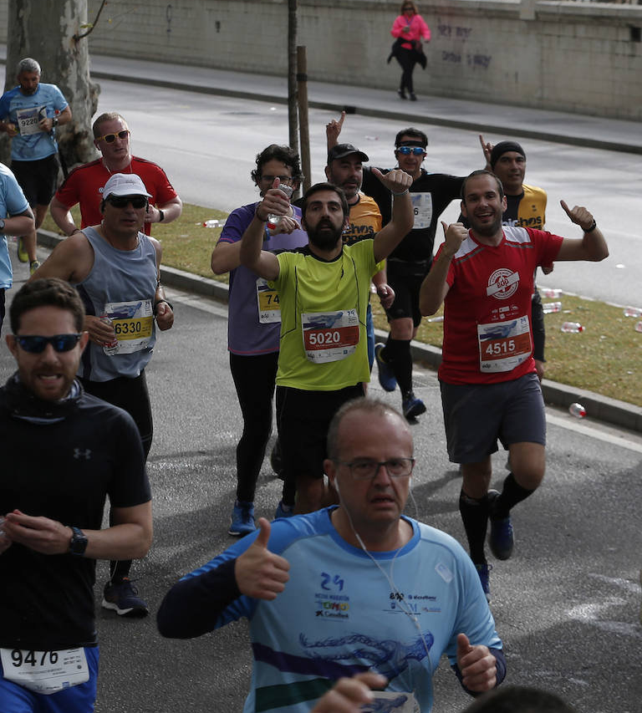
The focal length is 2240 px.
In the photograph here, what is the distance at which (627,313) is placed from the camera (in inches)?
767

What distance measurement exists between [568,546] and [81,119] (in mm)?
20695

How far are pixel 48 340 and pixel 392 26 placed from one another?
47.1 meters

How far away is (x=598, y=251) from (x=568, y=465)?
3.06m

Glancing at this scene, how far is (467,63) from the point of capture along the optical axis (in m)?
50.6

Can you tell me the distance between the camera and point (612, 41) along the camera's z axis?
44769mm

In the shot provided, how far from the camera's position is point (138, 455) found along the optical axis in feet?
21.9

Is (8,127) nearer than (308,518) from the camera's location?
No

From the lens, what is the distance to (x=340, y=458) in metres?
5.77

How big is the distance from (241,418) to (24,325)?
8907 mm

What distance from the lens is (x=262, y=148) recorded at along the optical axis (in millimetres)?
37604

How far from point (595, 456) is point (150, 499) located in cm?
782

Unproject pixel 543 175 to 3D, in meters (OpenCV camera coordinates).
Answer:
(3.39, -2.76, 34.11)

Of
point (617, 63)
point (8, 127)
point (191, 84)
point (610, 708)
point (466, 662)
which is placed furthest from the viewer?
point (191, 84)

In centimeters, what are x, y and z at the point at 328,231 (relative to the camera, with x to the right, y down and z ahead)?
(4, -59, 1064)

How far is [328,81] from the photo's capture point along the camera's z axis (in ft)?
188

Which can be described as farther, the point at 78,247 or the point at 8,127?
the point at 8,127

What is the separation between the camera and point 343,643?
5.50 metres

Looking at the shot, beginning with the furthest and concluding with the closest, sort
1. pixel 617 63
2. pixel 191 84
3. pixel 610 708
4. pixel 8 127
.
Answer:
pixel 191 84
pixel 617 63
pixel 8 127
pixel 610 708

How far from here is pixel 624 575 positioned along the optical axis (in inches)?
438

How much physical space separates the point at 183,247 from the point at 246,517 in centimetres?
1251

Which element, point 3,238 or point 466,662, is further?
point 3,238

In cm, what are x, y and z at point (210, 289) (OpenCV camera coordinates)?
(-108, -65, 2178)
